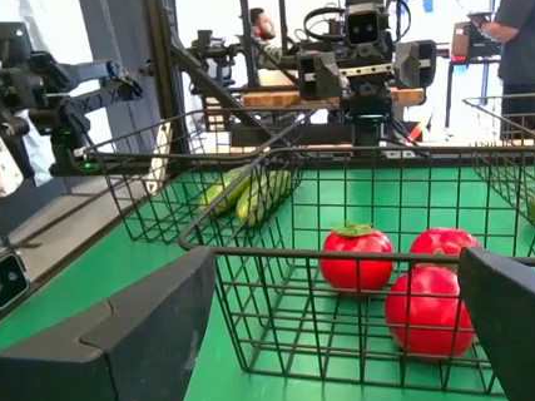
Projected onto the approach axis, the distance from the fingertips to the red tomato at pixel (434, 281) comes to 16cm.
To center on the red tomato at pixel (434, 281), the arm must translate right.
